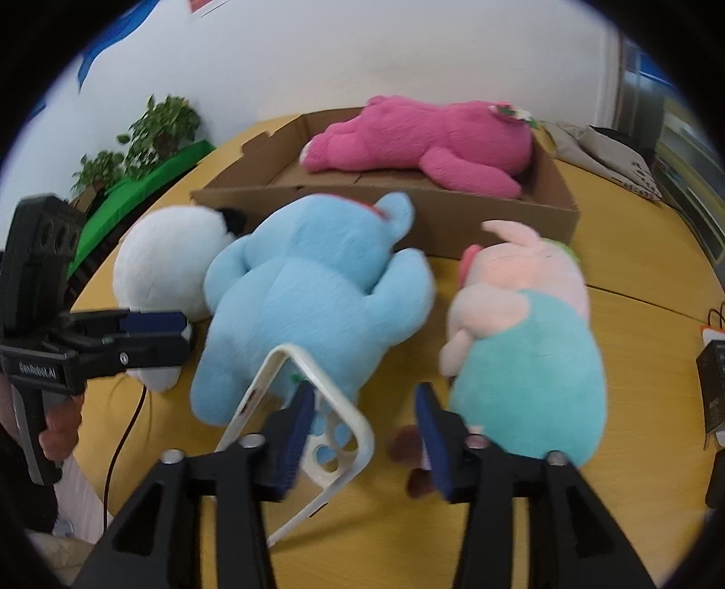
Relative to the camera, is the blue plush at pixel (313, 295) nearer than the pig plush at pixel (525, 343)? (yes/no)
No
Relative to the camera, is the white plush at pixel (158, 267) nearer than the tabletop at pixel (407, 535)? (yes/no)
No
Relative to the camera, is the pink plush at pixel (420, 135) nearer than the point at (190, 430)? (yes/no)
No
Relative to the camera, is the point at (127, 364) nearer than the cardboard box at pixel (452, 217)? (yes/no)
Yes
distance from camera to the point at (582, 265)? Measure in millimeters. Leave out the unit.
251
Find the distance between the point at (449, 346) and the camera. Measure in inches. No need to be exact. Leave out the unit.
7
